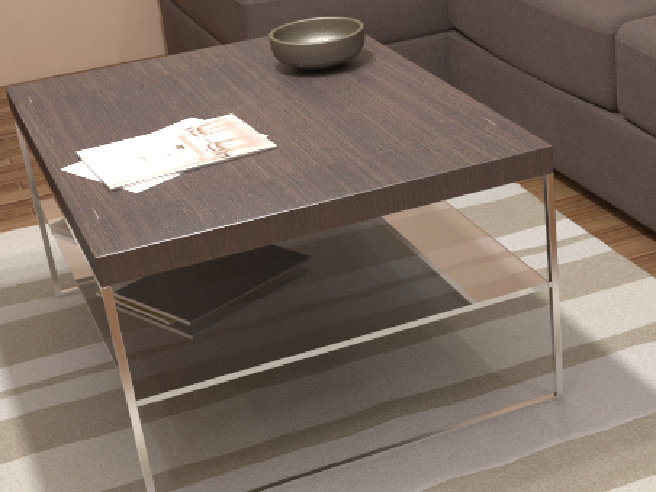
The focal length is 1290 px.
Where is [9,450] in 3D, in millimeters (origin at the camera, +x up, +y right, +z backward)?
(-419, -648, -2692)

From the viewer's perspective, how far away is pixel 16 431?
2757 mm

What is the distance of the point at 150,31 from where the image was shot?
17.3ft

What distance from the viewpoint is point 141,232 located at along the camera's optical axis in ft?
7.31

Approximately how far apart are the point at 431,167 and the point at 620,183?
107 centimetres

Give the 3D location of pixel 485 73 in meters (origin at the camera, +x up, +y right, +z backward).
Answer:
(0.52, 0.48, -3.89)

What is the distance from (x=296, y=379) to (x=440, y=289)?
1.46 ft

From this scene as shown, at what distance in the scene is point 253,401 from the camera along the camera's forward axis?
275cm

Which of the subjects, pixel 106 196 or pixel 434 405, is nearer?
pixel 106 196

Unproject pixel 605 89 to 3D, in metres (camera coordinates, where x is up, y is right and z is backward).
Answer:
(0.40, 0.70, -3.22)

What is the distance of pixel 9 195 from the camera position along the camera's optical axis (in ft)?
13.3

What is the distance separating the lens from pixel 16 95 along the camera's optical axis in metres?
3.05

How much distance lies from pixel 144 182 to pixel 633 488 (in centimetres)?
107

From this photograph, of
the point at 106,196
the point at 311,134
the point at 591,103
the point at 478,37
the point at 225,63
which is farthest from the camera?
the point at 478,37

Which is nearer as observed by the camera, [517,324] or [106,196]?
[106,196]

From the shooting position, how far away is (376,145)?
2.48m

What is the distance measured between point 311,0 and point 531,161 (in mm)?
1680

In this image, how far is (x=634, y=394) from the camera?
8.48 feet

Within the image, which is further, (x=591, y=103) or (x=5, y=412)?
(x=591, y=103)

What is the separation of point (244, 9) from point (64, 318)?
1.16m

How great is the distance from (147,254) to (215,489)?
1.78 ft

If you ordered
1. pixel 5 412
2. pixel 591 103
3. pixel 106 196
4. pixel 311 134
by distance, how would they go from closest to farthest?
pixel 106 196
pixel 311 134
pixel 5 412
pixel 591 103

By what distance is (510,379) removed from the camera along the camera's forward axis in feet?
8.86
